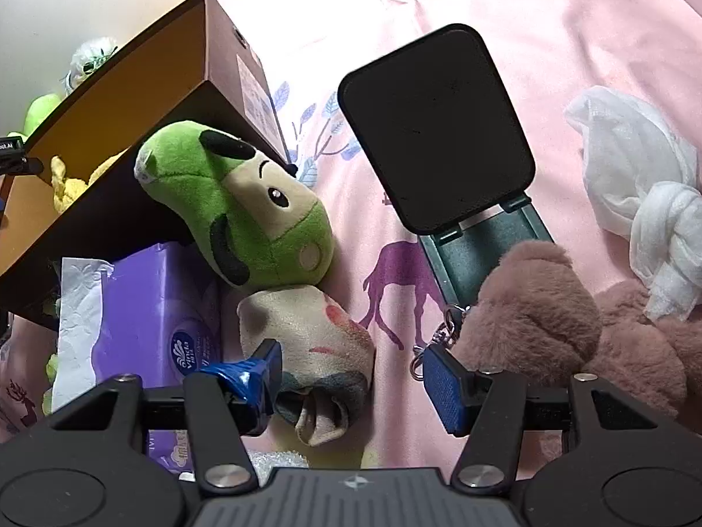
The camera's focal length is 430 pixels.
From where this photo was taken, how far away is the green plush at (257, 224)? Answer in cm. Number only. 22.9
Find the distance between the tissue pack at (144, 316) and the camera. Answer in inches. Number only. 9.7
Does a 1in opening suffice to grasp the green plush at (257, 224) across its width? no
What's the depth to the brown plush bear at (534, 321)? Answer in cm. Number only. 16.0
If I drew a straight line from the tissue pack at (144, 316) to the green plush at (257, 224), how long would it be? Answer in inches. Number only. 3.9
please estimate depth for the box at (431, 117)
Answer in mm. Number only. 184
